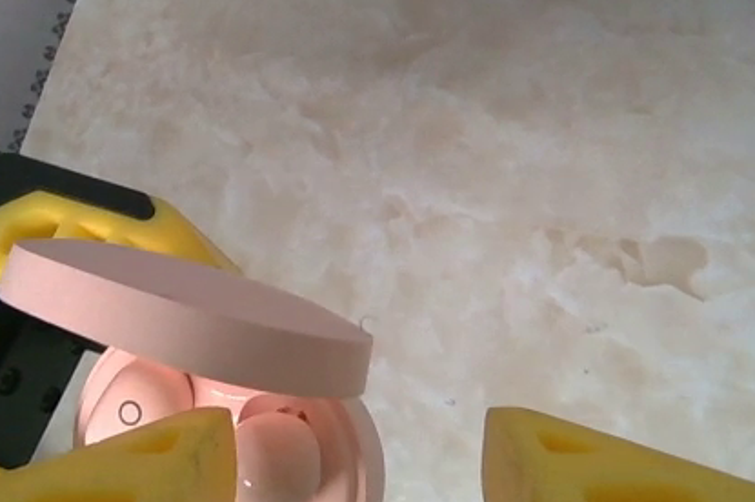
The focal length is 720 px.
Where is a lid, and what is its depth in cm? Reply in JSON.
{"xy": [199, 319], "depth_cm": 8.8}
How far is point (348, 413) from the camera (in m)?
0.114
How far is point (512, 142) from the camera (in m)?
0.390
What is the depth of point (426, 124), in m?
0.420
